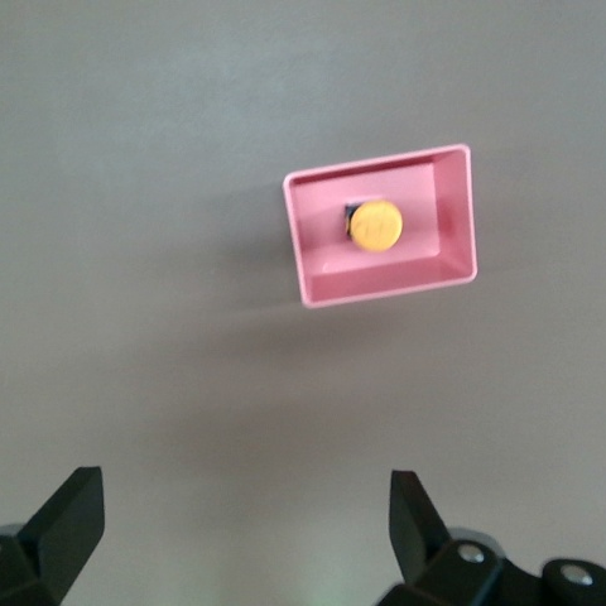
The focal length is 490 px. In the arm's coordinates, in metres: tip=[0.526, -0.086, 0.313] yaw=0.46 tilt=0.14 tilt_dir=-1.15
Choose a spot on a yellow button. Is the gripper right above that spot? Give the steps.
Yellow button: pixel (374, 224)
Spot straight below the gripper: (270, 283)
Error right in the image ≈ 0.083 m
Error up in the image ≈ 0.064 m
Image right, in the arm's axes = (cos(yaw), sin(yaw)) = (cos(0.46), sin(0.46)) = (0.896, 0.444)
Image up, in the arm's axes = (-sin(yaw), cos(yaw)) = (-0.444, 0.896)
Move = error right × image right + error up × image up = 0.083 × (0.896, 0.444) + 0.064 × (-0.444, 0.896) = (0.046, 0.094) m
Target = tip + move = (0.526, -0.086) + (0.046, 0.094) = (0.572, 0.008) m
Distance to move = √(0.046² + 0.094²) = 0.105 m
Lined up (within 0.02 m)? 0.105 ≥ 0.02, so no
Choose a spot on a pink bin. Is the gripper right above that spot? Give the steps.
Pink bin: pixel (433, 255)
Spot straight below the gripper: (270, 283)
Error right in the image ≈ 0.156 m
Error up in the image ≈ 0.026 m
Image right, in the arm's axes = (cos(yaw), sin(yaw)) = (cos(0.46), sin(0.46)) = (0.896, 0.444)
Image up, in the arm's axes = (-sin(yaw), cos(yaw)) = (-0.444, 0.896)
Move = error right × image right + error up × image up = 0.156 × (0.896, 0.444) + 0.026 × (-0.444, 0.896) = (0.128, 0.093) m
Target = tip + move = (0.526, -0.086) + (0.128, 0.093) = (0.654, 0.007) m
Distance to move = √(0.128² + 0.093²) = 0.158 m
Lined up (within 0.02 m)? 0.158 ≥ 0.02, so no
